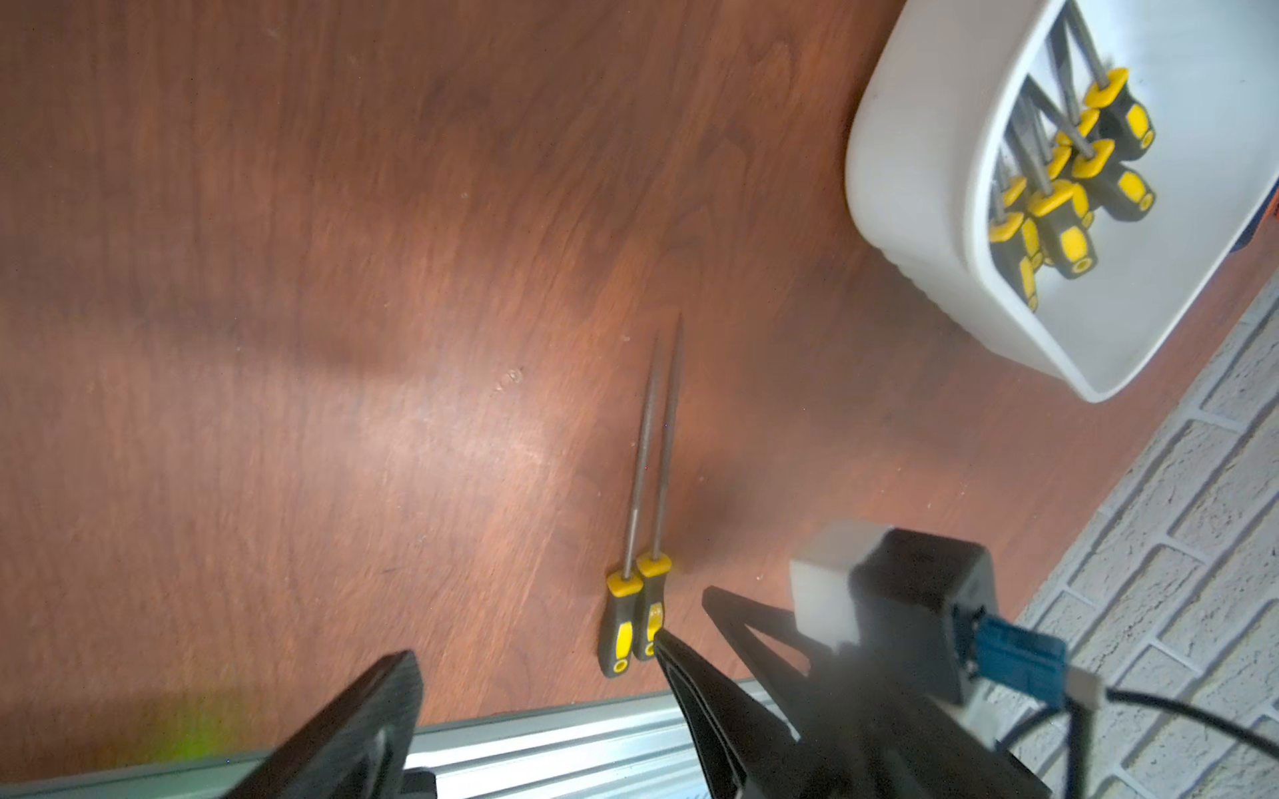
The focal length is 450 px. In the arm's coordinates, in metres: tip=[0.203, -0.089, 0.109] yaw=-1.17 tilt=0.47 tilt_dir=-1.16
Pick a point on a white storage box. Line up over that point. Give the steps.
White storage box: at (926, 237)
Where the gripper would land: (515, 440)
Gap right in the image ~ 0.145 m
Gap up in the image ~ 0.067 m
Image right, in the arm's axes = (cos(yaw), sin(yaw)) = (cos(-1.17), sin(-1.17)) = (0.390, -0.921)
Image up, in the arm's axes = (-sin(yaw), cos(yaw)) = (0.921, 0.390)
Move = gap right * image right + gap up * image up = 0.145 * (0.390, -0.921) + 0.067 * (0.921, 0.390) = (0.118, -0.107) m
New position = tip + move = (0.203, -0.089) + (0.118, -0.107) = (0.321, -0.196) m
Length of the move = sqrt(0.118**2 + (-0.107)**2) = 0.159 m
Lined up to begin with (within 0.02 m)? 0.159 >= 0.02, so no
